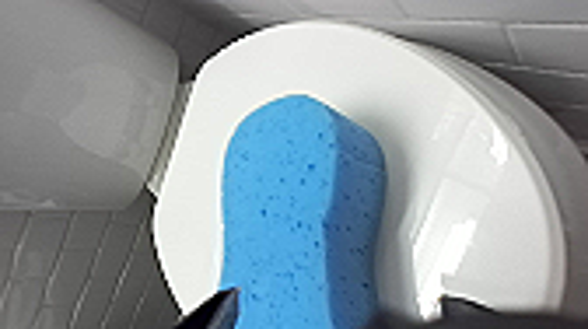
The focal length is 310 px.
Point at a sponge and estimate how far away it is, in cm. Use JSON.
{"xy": [302, 218], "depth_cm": 18.3}
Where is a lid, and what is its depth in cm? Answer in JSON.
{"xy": [439, 176], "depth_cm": 19.3}
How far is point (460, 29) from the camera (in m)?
0.271
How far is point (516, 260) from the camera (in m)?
0.161
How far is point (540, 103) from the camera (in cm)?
34.0
